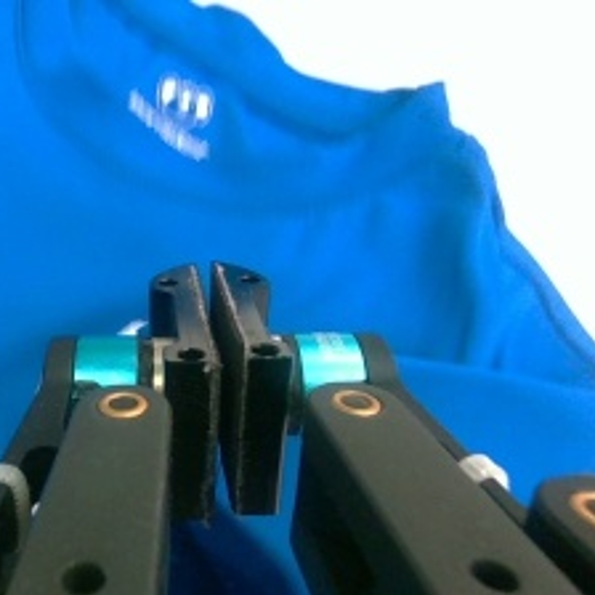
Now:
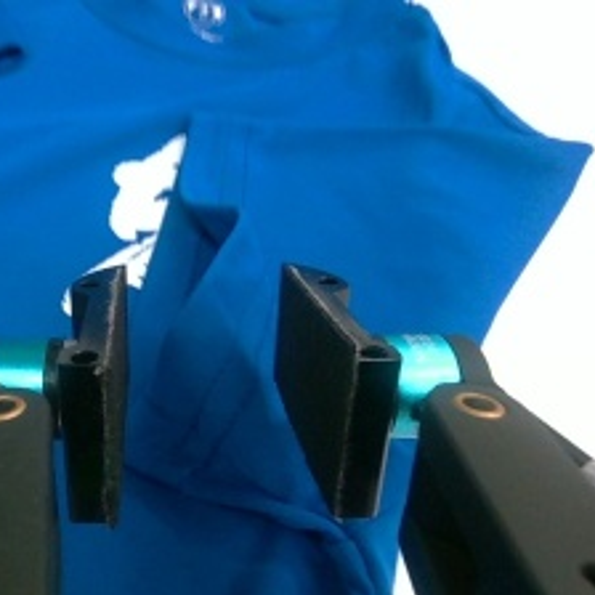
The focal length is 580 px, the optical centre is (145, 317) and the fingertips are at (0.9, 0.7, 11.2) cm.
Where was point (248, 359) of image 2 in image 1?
out of view
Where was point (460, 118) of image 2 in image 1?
[512, 335]
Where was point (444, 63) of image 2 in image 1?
[495, 232]
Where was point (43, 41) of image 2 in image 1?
out of view
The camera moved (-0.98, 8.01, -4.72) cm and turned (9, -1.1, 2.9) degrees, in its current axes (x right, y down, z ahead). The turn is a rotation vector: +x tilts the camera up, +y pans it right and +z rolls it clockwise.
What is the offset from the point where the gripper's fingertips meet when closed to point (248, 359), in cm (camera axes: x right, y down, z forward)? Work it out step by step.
Match in image 1: out of view, so can't triangulate
Depth by eye ≈ 12.1 cm
Right of the camera = (x − centre x) × depth ÷ focal length = (248 − 145) × 12.1 ÷ 580 = 2.1 cm
Down from the camera = (y − centre y) × depth ÷ focal length = (359 − 317) × 12.1 ÷ 580 = 0.9 cm
From the fingertips = (right, down, depth) − fingertips = (2.1, 0.9, 12.1) − (0.9, 0.7, 11.2) = (1.2, 0.2, 0.9) cm
Is that point where the fingertips would close? maybe
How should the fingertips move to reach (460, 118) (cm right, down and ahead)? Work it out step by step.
Match in image 1: (512, 335)
Lens distortion: small
With the camera's turn undone = (512, 335) rotated by (-9, 1.1, -2.9) degrees = (536, 409)
Parallax in y = 409 − 118 = 291 px
Pixels from centre = 409 − 317 = 92 px
Depth = (focal length × move down − pixels from centre × move ahead) ÷ parallax = (580 × 8.01 − 92 × (-4.72)) ÷ 291 = (4645.8 − (-434.24)) ÷ 291 = 5080.04 ÷ 291 = 17.5 cm
Right of the camera = (x − centre x) × depth ÷ focal length = (460 − 145) × 17.5 ÷ 580 = 9.5 cm
Down from the camera = (y − centre y) × depth ÷ focal length = (118 − 317) × 17.5 ÷ 580 = -6.0 cm
From the fingertips = (right, down, depth) − fingertips = (9.5, -6.0, 17.5) − (0.9, 0.7, 11.2) = (8.6, -6.7, 6.3) cm
Is that point where the fingertips would close? no
